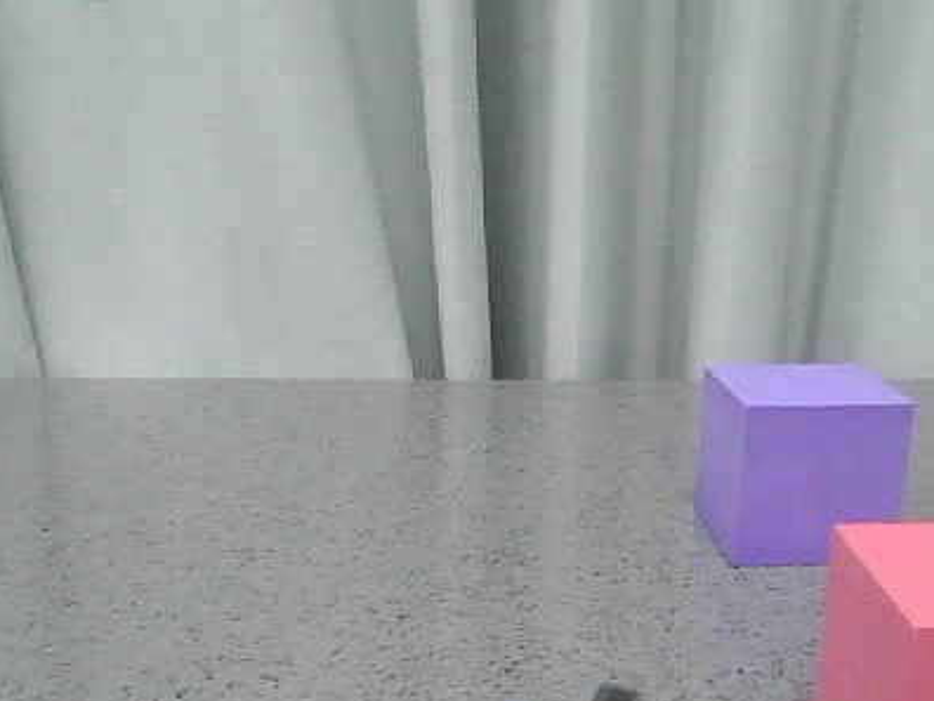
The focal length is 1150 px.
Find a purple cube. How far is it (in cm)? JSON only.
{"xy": [803, 459], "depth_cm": 40.0}
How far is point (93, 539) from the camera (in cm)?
42.3
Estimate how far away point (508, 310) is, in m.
0.68
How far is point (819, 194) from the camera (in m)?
0.68
